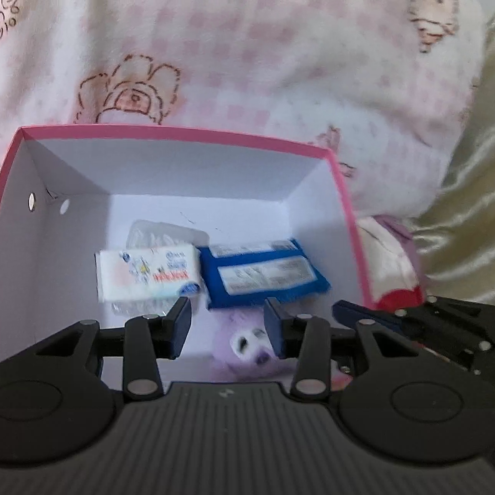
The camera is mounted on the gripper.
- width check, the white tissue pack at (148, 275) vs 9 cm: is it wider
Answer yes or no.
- no
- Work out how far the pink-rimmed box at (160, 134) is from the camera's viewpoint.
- 21.3 cm
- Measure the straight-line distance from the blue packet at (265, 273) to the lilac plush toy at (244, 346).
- 6.8 cm
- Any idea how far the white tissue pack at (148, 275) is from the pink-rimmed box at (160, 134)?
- 11.0 cm
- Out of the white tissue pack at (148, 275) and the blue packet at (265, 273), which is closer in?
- the white tissue pack
